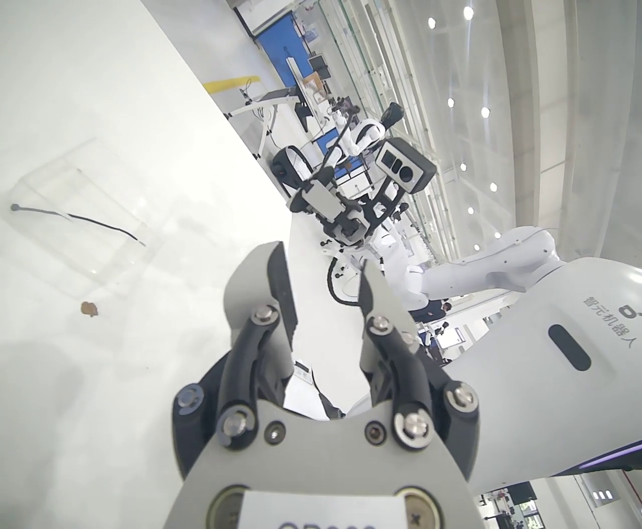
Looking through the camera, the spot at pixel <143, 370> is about 0.21 metres away.
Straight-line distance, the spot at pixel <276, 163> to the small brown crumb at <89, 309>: 2.71 metres.
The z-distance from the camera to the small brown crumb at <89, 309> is 0.19 metres.
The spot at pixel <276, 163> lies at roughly 2.62 metres from the camera.
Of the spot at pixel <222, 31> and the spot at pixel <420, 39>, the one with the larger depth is the spot at pixel <420, 39>.
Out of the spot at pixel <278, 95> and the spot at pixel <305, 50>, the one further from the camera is the spot at pixel <305, 50>.
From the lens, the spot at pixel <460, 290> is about 0.53 metres away.
